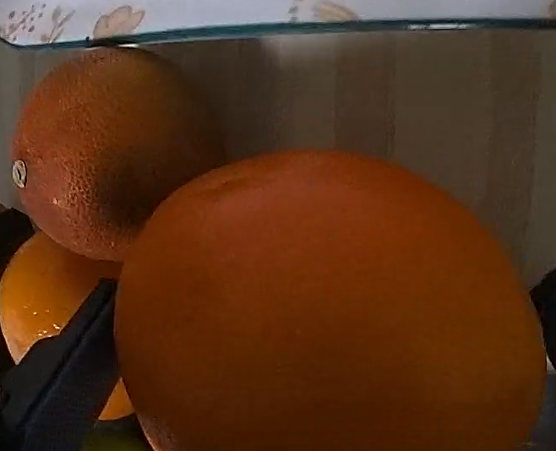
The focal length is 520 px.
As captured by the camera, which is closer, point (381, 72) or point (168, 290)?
point (168, 290)

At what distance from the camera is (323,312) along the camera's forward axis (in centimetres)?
8.0

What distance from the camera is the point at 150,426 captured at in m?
0.10

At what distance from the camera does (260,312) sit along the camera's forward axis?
8.2 cm

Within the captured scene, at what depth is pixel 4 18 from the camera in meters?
0.15

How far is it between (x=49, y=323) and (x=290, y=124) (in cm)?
8.7

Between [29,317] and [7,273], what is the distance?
0.02 meters

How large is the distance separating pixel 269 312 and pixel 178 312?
0.055 feet

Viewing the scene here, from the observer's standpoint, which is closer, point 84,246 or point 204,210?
point 204,210

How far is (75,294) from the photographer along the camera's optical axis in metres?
0.14

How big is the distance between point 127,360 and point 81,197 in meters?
0.04

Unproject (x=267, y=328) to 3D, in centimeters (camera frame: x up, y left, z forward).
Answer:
(-1.6, 0.2, 8.1)

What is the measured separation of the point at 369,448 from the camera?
0.263 feet

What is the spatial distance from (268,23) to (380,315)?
0.06 metres

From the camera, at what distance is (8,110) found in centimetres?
19.7

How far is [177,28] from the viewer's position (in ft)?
0.36

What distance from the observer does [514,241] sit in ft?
0.37

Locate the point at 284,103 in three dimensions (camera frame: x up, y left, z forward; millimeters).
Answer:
(31, -1, 132)

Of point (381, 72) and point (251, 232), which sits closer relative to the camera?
point (251, 232)

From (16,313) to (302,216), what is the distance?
0.11m

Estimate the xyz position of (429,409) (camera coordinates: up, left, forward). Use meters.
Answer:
(-0.031, -0.024, 0.079)
